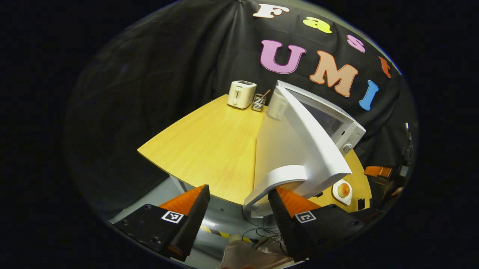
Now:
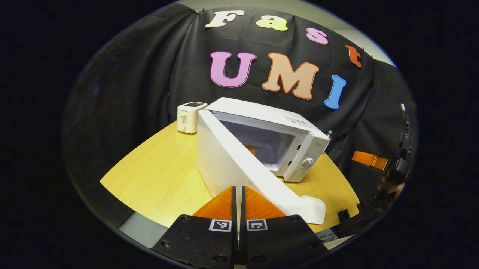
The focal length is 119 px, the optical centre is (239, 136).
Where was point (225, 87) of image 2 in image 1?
[274, 72]
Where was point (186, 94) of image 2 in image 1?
[233, 73]
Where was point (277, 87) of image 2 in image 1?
[322, 81]
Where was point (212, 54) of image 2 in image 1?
[263, 41]
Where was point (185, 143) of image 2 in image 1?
[237, 116]
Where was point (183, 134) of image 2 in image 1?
[233, 108]
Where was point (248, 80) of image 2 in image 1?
[297, 69]
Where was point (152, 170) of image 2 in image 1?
[210, 138]
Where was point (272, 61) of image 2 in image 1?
[320, 57]
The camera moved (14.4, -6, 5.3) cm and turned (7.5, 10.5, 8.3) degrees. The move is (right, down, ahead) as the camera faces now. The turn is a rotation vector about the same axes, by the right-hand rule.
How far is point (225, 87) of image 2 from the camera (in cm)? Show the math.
Match in image 1: (274, 72)
Lens distortion: too large to triangulate
Depth by eye: about 75.8 cm
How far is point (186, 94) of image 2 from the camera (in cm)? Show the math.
Match in image 1: (233, 73)
Lens distortion: too large to triangulate
Depth by eye: about 79.6 cm
